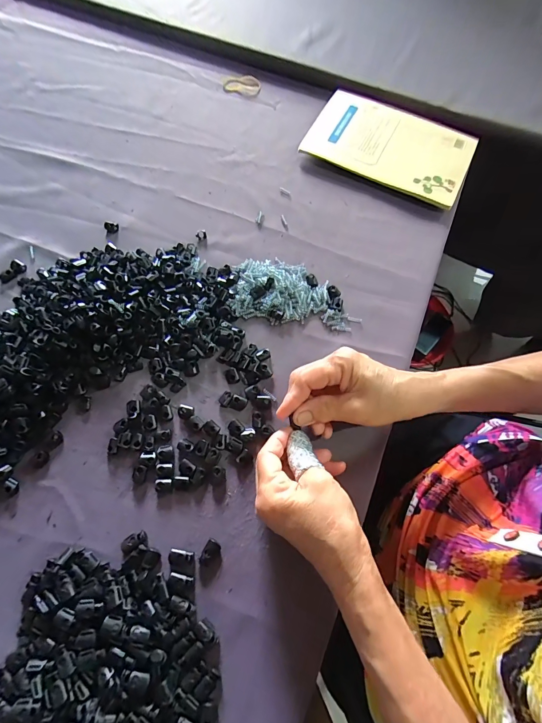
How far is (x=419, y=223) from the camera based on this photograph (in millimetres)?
428

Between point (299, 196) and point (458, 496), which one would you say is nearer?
point (458, 496)

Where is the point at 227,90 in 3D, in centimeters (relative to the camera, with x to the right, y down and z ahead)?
(-6.5, -40.4, 51.2)

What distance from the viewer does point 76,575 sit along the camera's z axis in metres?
0.279

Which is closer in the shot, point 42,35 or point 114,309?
point 114,309

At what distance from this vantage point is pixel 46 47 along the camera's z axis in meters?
0.537

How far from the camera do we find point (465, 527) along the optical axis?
284 millimetres

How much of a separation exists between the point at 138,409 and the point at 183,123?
407 millimetres

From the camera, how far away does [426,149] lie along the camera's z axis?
0.475m

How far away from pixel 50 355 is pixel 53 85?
1.502 ft

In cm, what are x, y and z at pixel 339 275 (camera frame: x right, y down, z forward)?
(7.9, -10.1, 40.0)

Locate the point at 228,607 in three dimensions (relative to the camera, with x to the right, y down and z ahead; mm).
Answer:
(-34, 199, 278)

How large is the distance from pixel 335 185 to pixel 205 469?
38.6 centimetres

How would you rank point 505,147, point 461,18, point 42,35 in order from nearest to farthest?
point 505,147, point 42,35, point 461,18

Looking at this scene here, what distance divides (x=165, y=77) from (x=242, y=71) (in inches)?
4.66

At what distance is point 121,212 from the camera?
422mm

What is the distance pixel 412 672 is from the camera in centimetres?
21.5

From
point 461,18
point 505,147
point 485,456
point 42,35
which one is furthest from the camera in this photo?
point 461,18

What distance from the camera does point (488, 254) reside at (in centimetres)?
68.1

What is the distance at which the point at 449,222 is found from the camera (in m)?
0.426

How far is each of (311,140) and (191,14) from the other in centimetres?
33.9

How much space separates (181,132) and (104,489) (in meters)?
0.464

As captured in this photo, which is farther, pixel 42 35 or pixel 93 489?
pixel 42 35
